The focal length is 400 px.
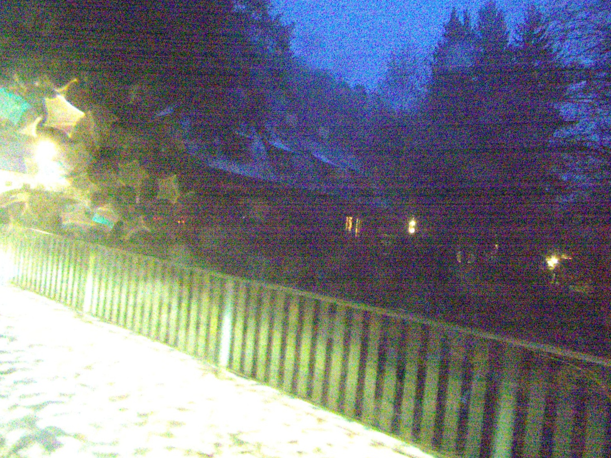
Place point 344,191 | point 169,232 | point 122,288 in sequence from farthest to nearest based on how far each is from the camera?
point 344,191 → point 169,232 → point 122,288

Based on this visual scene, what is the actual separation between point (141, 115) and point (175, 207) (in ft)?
28.6

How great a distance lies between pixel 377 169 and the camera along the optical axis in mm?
22521

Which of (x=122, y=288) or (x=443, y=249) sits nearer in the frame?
(x=122, y=288)

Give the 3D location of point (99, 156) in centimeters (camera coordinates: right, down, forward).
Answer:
(-639, -217, 1300)

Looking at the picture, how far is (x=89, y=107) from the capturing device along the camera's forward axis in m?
13.2

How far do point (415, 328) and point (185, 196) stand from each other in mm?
15242

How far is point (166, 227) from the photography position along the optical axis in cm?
1259

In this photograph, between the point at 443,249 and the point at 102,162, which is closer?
the point at 102,162

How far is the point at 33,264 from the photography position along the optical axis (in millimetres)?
6026

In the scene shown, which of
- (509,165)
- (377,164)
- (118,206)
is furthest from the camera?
(377,164)

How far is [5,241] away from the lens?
6580 millimetres

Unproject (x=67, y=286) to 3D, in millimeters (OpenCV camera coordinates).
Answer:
(-5752, 1363, 10084)

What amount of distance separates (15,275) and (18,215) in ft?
26.4

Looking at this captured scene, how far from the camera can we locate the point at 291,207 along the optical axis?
11360 millimetres

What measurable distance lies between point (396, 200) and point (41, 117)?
1607cm

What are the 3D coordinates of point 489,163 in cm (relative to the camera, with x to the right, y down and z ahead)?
(471, -160, 1012)

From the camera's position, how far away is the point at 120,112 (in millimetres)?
11970

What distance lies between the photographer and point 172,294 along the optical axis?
12.9 metres

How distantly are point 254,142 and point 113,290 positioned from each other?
14218 millimetres

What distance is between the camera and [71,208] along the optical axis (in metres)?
10.6

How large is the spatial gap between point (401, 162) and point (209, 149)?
1111 centimetres
